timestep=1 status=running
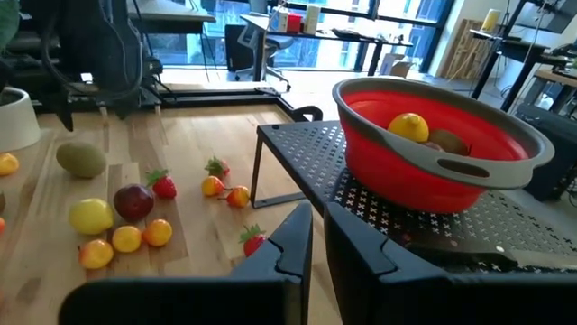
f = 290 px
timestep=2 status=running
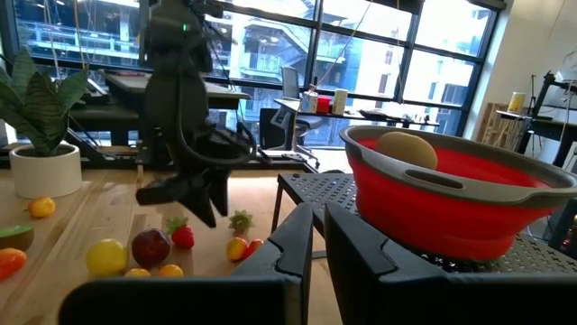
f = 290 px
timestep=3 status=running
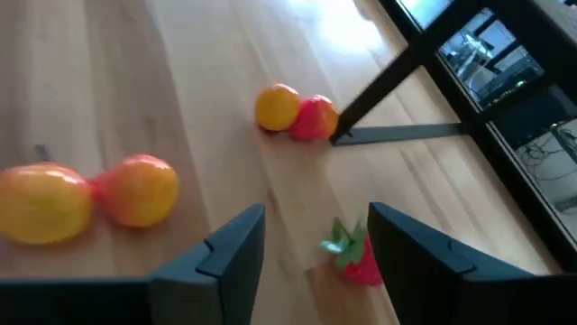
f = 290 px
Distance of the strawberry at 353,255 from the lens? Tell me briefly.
It's 0.16 m away.
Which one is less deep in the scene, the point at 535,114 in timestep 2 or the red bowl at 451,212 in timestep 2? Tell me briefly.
I'd say the red bowl at 451,212 in timestep 2.
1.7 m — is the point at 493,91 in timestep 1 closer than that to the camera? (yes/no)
no
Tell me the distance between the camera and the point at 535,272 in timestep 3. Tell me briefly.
About 0.26 m from the camera.
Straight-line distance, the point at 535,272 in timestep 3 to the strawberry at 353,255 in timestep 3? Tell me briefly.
0.21 m
